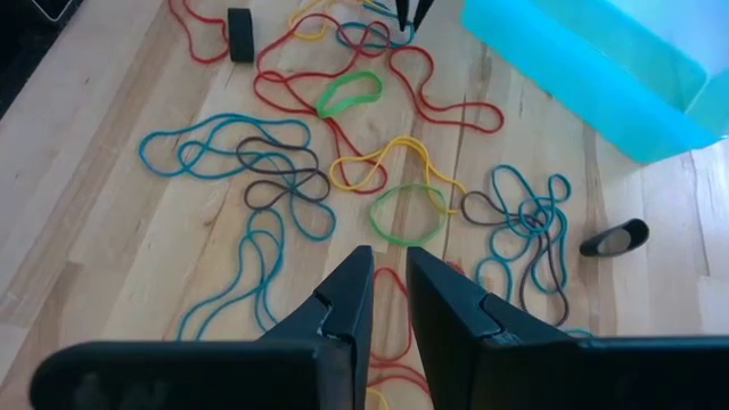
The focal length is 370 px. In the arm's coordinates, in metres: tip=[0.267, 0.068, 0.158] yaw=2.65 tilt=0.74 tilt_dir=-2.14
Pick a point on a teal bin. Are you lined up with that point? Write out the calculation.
Teal bin: at (627, 57)
Where the gripper would land, going straight down: (362, 315)
Offset right in the image ≈ 0.284 m
Offset up in the image ≈ 0.264 m
Image right, in the arm's axes = (cos(yaw), sin(yaw)) = (cos(2.65), sin(2.65)) = (-0.882, 0.472)
Image up, in the arm's axes = (-sin(yaw), cos(yaw)) = (-0.472, -0.882)
Move = offset right * image right + offset up * image up = 0.284 * (-0.882, 0.472) + 0.264 * (-0.472, -0.882) = (-0.375, -0.099) m
Goal = tip + move = (0.267, 0.068) + (-0.375, -0.099) = (-0.108, -0.031) m
Length of the move = sqrt((-0.375)^2 + (-0.099)^2) = 0.388 m
Lined up (within 0.02 m)? 0.388 >= 0.02, so no
